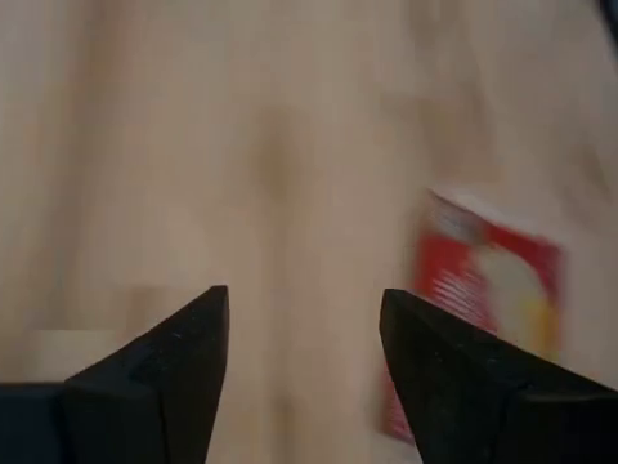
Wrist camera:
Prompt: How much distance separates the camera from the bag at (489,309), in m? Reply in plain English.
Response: It's about 0.272 m away.

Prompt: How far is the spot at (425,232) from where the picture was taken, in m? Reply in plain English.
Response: Its depth is about 0.284 m.

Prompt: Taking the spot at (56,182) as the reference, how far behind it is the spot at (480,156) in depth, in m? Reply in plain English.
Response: 0.086 m.

